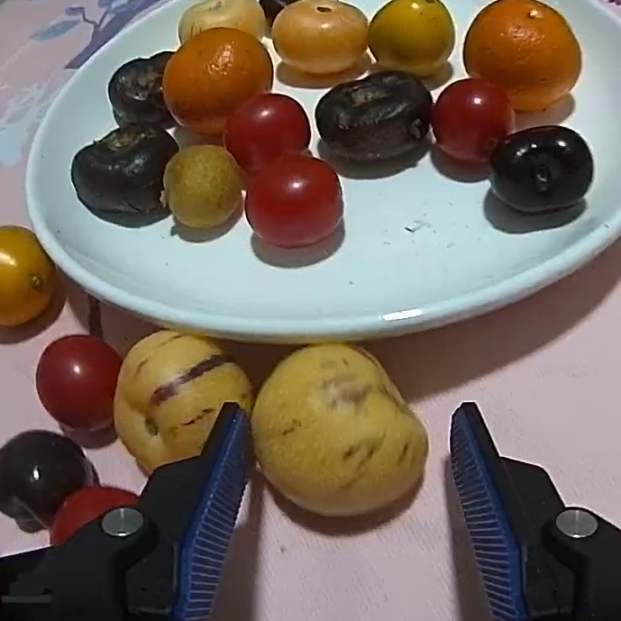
(1) the red tomato @ 296,197 how wide
Solution: About 3.0 cm.
(2) What's the straight distance from the red tomato @ 296,197 over to the plate @ 426,254?
Solution: About 4.3 cm.
